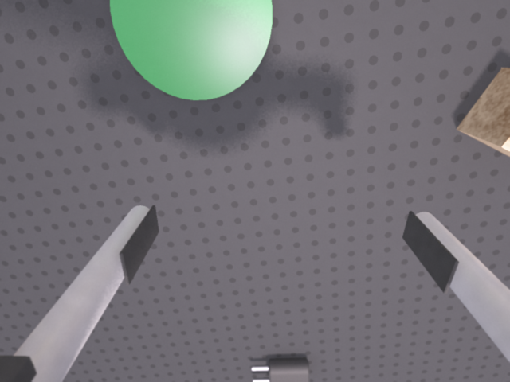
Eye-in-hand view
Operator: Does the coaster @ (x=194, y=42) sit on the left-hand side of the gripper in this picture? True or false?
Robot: true
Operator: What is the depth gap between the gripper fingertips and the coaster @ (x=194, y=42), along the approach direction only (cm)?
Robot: approximately 8.3 centimetres
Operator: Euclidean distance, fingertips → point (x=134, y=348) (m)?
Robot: approximately 0.250 metres
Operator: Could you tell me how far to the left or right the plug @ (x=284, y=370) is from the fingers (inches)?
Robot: 0.6 inches to the right
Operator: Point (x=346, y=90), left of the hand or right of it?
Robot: right
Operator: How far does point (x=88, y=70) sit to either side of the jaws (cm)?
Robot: 11.5 centimetres to the left
